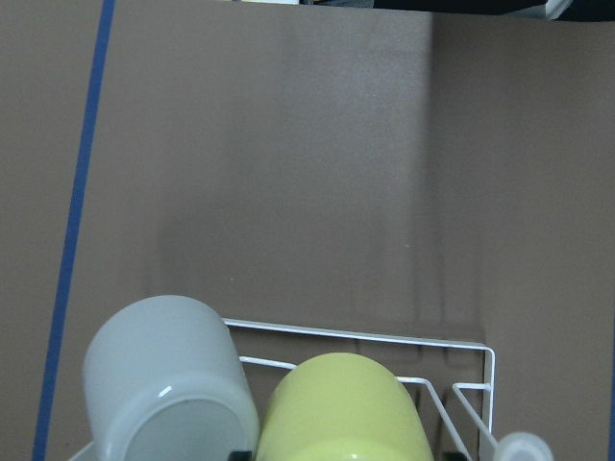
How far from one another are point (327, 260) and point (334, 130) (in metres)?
0.097

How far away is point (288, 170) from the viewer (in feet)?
1.076

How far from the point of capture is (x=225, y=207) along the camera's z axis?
328 mm

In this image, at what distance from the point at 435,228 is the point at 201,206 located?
0.563 feet

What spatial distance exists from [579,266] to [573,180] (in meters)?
0.061

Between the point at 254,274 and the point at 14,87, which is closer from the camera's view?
the point at 254,274

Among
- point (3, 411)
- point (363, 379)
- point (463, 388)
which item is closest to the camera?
point (363, 379)

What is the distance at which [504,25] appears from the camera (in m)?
0.327

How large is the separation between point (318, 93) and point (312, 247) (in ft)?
0.377

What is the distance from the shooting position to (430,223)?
0.318 meters

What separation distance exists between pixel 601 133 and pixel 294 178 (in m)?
0.221

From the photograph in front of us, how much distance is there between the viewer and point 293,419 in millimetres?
161

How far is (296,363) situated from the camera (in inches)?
12.35

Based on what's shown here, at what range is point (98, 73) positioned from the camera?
344 millimetres

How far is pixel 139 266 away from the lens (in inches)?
12.94

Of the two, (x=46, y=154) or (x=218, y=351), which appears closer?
(x=218, y=351)

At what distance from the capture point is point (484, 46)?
32.6 centimetres

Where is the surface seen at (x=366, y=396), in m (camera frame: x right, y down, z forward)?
(0.021, 0.061, 0.163)

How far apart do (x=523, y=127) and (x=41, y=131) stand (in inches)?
14.23

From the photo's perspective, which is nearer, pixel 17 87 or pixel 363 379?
pixel 363 379

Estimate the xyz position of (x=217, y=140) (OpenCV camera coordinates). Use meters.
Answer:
(-0.068, -0.066, 0.333)

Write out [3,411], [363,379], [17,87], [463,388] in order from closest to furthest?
1. [363,379]
2. [463,388]
3. [3,411]
4. [17,87]

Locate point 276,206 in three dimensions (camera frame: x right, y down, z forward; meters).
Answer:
(-0.024, -0.017, 0.326)
